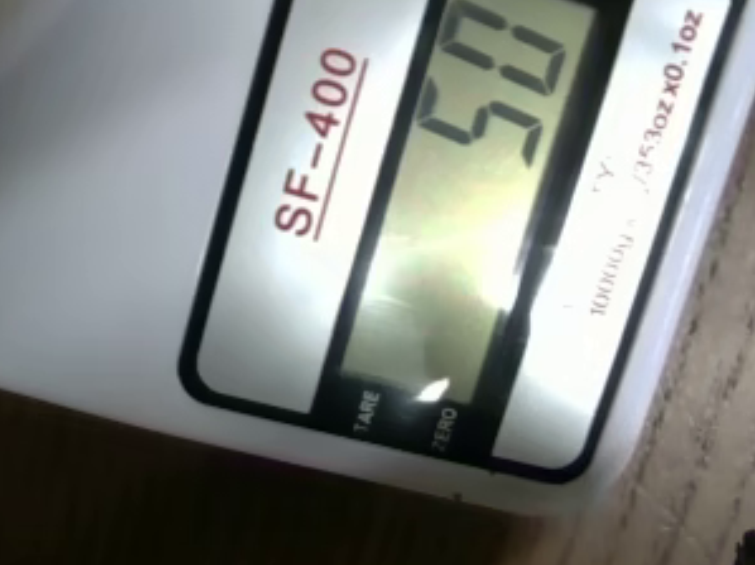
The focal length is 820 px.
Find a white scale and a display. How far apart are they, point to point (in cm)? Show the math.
White scale: at (299, 230), depth ~ 9.9 cm
Display: at (511, 36), depth ~ 10.0 cm
Difference in the image plane ~ 3.5 cm
Depth difference = 10.0 - 9.9 = 0.1 cm
Total distance = sqrt(difference in the image plane**2 + depth difference**2) = sqrt(3.5**2 + 0.1**2) = 3.5 cm
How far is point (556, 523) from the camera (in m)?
0.128
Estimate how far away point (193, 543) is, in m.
0.127
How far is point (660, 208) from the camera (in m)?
0.105
